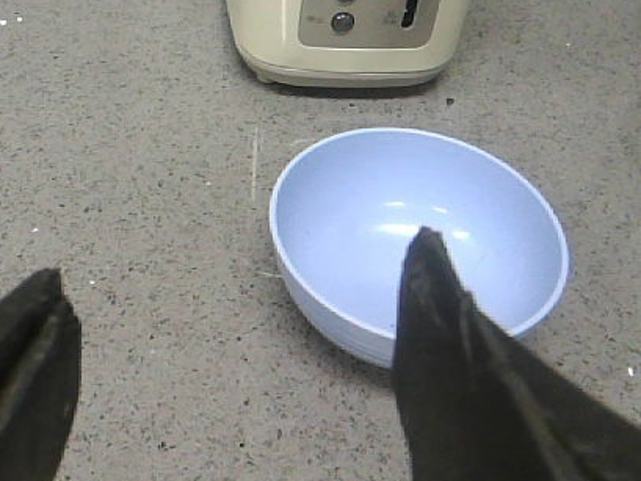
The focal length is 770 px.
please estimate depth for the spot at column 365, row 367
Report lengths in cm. Approx. 36.9 cm
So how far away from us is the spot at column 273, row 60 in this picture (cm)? Approx. 47.5 cm
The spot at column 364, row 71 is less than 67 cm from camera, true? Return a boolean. True
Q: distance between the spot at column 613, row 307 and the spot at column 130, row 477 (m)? Approx. 0.251 m
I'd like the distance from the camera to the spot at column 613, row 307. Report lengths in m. Approx. 0.412 m
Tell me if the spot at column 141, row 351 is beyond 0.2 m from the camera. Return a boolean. True
